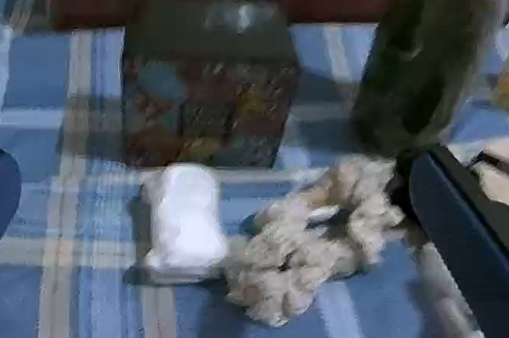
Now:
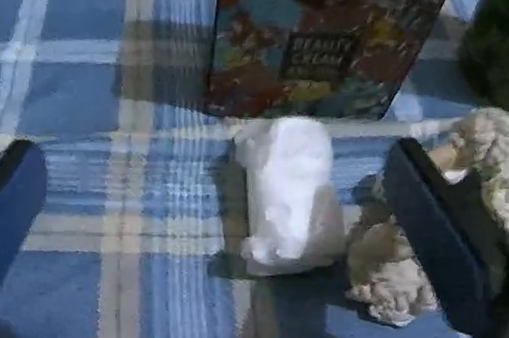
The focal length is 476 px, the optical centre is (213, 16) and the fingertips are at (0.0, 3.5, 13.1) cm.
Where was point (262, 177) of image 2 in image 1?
[159, 209]
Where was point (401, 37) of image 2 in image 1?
[268, 104]
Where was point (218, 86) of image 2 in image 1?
[133, 144]
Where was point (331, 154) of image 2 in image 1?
[218, 194]
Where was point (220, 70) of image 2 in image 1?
[131, 132]
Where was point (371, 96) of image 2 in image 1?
[258, 150]
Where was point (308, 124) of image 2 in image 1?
[197, 171]
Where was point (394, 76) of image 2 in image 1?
[272, 134]
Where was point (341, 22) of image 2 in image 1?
[217, 94]
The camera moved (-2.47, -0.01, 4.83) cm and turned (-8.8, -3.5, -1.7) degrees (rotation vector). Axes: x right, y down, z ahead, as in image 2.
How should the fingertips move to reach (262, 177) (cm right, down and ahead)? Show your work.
In image 1: (159, 209)
Lens distortion: too large to triangulate
Depth by eye ≈ 12.6 cm
Right of the camera ≈ 1.3 cm
Down from the camera ≈ 4.5 cm
Offset = (right, down, depth) - fingertips = (1.3, 4.5, 12.6) - (0.0, 3.5, 13.1) = (1.3, 1.0, -0.5) cm
Would the fingertips close on that exact spot? yes
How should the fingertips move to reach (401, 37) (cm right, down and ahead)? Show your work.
In image 1: (268, 104)
Lens distortion: too large to triangulate
Depth by eye ≈ 13.7 cm
Right of the camera ≈ 5.7 cm
Down from the camera ≈ 0.6 cm
Offset = (right, down, depth) - fingertips = (5.7, 0.6, 13.7) - (0.0, 3.5, 13.1) = (5.7, -2.9, 0.6) cm
Would the fingertips close on that exact spot? no
